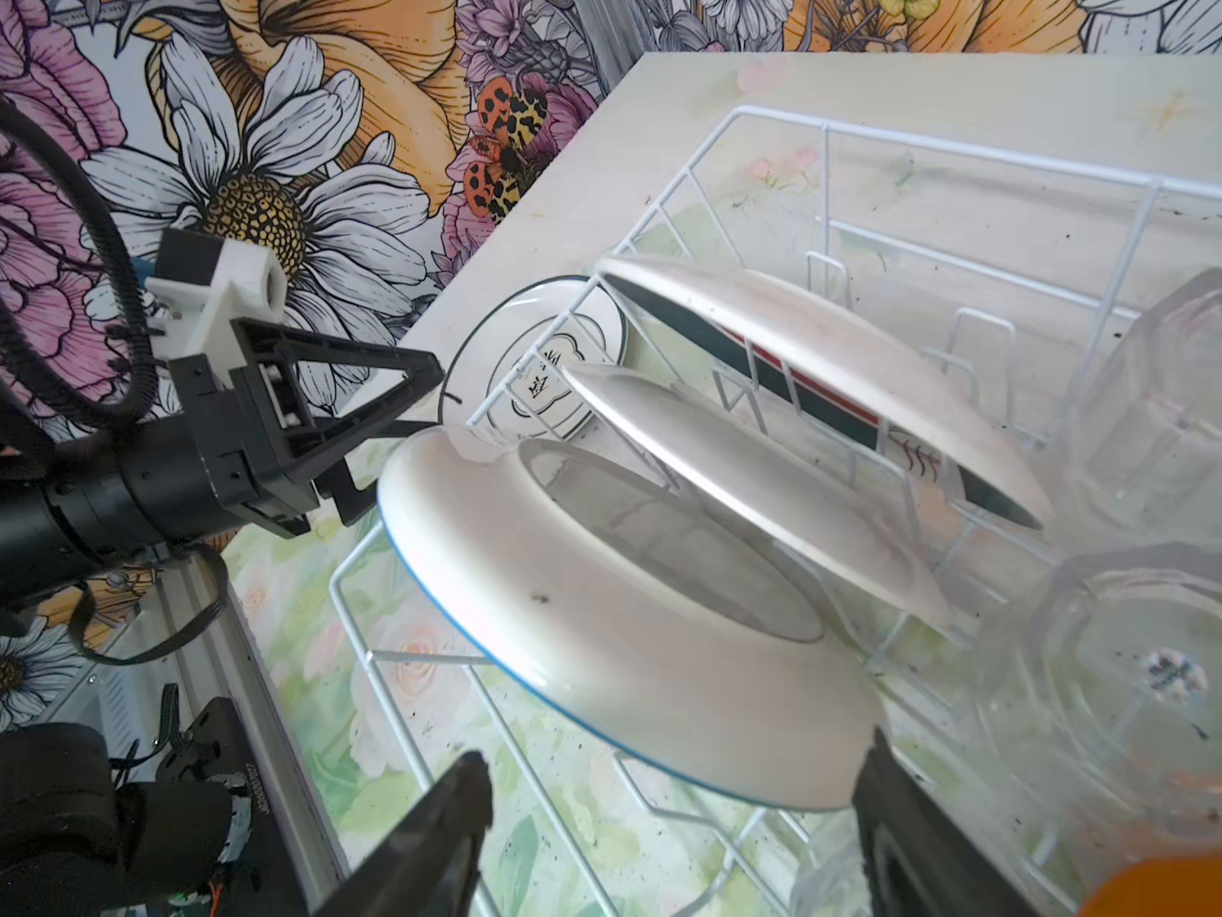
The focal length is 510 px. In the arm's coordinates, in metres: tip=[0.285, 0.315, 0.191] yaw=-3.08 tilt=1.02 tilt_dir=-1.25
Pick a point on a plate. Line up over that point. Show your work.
Plate: pixel (515, 322)
Where the gripper would land: (697, 780)
Error right in the picture ≈ -0.210 m
Error up in the picture ≈ 0.337 m
Picture right, in the arm's axes = (cos(yaw), sin(yaw)) = (cos(-3.08), sin(-3.08)) = (-0.998, -0.062)
Picture up, in the arm's axes = (-sin(yaw), cos(yaw)) = (0.062, -0.998)
Move = error right * picture right + error up * picture up = -0.210 * (-0.998, -0.062) + 0.337 * (0.062, -0.998) = (0.230, -0.323) m
New position = tip + move = (0.285, 0.315) + (0.230, -0.323) = (0.515, -0.008) m
Length of the move = sqrt(0.230^2 + (-0.323)^2) = 0.397 m
Already lined up (within 0.02 m)? 0.397 >= 0.02, so no
